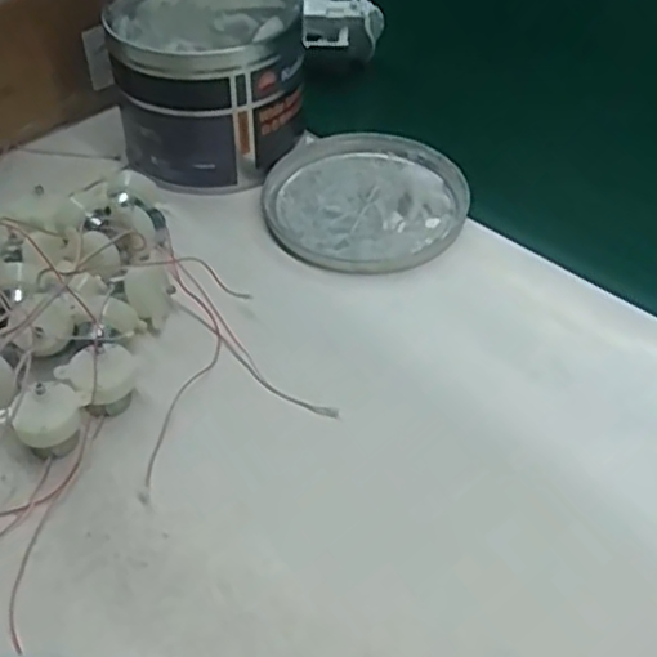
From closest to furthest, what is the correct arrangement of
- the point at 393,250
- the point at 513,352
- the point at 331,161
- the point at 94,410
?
the point at 94,410, the point at 513,352, the point at 393,250, the point at 331,161

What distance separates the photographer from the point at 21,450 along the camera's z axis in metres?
0.384

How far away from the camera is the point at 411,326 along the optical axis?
0.450 meters

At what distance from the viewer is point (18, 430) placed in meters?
0.370

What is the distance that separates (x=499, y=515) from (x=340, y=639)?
0.303ft

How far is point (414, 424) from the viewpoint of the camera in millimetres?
406

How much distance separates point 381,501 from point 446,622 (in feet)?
0.199

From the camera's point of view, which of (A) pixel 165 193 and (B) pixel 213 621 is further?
(A) pixel 165 193

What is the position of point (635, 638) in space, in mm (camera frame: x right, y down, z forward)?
(123, 125, 337)

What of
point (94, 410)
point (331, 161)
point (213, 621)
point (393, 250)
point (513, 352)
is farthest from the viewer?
point (331, 161)

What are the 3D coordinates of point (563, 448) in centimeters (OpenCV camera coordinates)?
(11.3, 5.8, 39.8)

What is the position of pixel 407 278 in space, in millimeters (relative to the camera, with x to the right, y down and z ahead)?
(47, -29, 480)

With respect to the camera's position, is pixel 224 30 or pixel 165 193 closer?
pixel 165 193

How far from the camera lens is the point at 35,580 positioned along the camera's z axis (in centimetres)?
34.3

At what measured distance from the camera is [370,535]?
0.367 meters

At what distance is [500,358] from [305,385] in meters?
0.104

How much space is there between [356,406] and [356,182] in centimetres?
19.3

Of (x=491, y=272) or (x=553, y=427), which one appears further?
(x=491, y=272)

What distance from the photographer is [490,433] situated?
0.404 metres

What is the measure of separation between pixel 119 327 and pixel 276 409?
0.095 m

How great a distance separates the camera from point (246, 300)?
1.501ft

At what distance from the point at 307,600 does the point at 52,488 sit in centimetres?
13.1

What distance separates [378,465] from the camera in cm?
38.9
